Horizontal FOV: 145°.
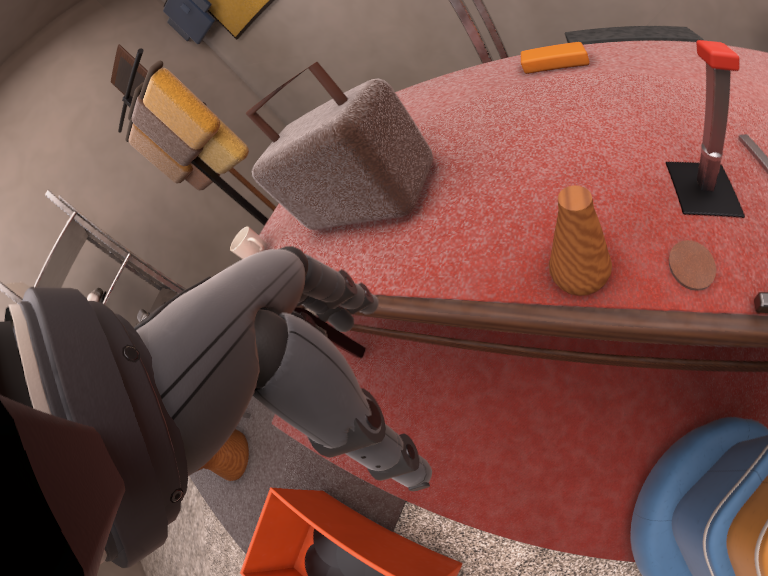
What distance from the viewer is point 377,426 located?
10.3 cm

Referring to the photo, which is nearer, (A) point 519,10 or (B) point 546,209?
(B) point 546,209

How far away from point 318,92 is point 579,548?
3.720 m

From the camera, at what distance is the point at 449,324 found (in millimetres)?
489

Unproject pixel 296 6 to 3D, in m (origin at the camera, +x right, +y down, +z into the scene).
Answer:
(-0.750, -2.413, 1.717)

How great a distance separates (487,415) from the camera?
1001 millimetres

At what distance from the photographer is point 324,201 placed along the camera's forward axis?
0.652 m

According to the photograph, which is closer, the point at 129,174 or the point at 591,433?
the point at 591,433

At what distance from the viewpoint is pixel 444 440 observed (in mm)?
1035

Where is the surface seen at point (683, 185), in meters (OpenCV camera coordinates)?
(0.495, -0.169, 0.303)

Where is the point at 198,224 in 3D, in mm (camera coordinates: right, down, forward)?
(-1780, -609, 2487)

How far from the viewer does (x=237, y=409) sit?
0.063 meters

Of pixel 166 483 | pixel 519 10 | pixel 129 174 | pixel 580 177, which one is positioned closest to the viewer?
pixel 166 483

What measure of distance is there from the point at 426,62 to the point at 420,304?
242.9 cm

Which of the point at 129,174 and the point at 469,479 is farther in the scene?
the point at 129,174

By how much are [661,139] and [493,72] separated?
0.667 m

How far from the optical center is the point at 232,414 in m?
0.061

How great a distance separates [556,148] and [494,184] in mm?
162

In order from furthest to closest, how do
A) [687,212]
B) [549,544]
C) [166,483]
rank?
[549,544]
[687,212]
[166,483]

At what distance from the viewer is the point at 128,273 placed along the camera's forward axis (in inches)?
77.47

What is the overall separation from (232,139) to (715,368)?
204.7 centimetres

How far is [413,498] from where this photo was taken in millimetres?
961

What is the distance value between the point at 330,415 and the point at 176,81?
58.73 inches
